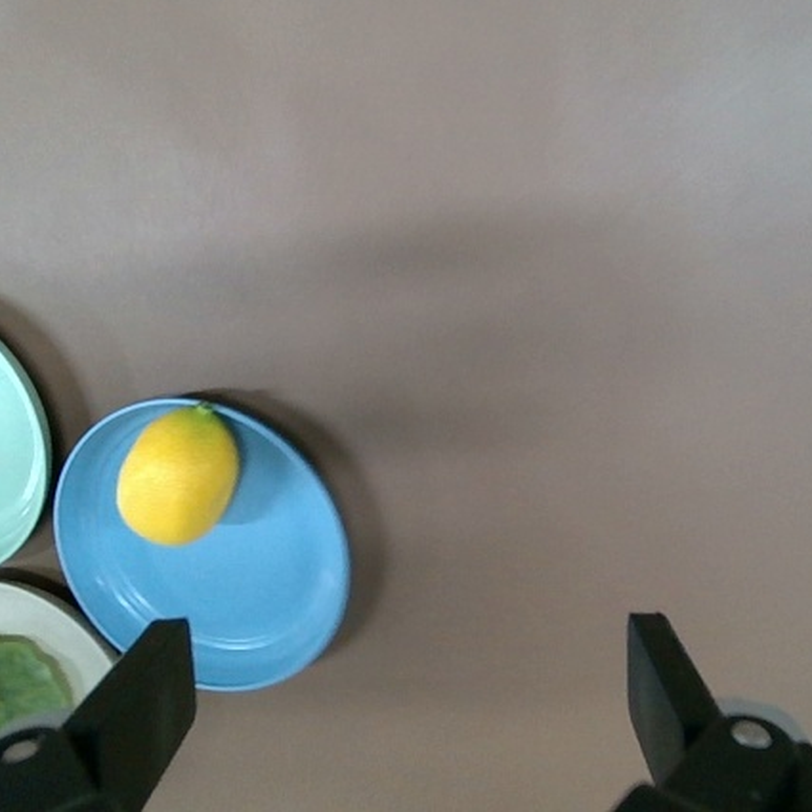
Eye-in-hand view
### Say which is more distant from the camera: the lemon or the blue plate at (258, 587).
a) the lemon
b) the blue plate
b)

### Would a 0.1 meters slot accommodate the lemon widthwise?
a) Yes
b) No
a)

### The lemon at (178, 472) from the blue plate at (258, 587), distance?
a) 0.109 meters
b) 0.203 meters
c) 0.703 meters
d) 0.378 meters
a)

